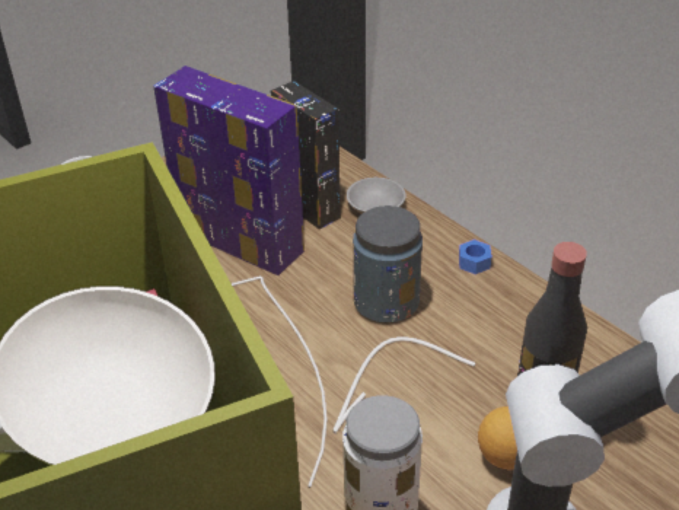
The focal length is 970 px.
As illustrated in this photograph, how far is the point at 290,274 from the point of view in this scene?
122.0cm

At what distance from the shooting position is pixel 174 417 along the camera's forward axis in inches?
33.59

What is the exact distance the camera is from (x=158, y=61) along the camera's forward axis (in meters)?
2.893

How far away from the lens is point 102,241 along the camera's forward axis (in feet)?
3.572

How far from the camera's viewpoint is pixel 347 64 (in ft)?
7.483

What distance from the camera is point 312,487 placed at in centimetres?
97.3

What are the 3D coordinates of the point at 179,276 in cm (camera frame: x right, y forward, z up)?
(-17.3, 105.8, -2.3)

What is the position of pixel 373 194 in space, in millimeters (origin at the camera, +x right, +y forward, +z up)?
(47, 1335, 83)

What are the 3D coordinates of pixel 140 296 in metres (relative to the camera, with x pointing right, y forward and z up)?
(-0.179, 0.880, -0.037)

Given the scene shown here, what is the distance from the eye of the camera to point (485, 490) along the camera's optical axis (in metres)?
0.966

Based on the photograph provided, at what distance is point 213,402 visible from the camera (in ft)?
3.469

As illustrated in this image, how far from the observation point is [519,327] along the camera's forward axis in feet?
3.748

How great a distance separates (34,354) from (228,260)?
1.357 feet
